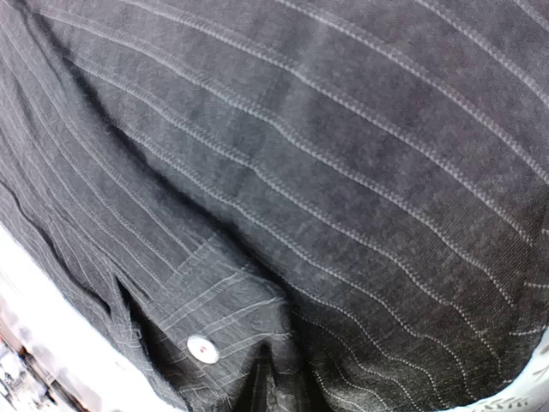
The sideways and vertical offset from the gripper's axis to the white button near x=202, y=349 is 3.4 cm to the left and 2.0 cm down.
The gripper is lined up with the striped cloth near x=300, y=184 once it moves 0.5 cm to the right and 6.0 cm up.
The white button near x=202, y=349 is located 4.2 cm from the end effector's fingertips.
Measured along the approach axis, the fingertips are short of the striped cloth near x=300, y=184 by 0.6 cm.
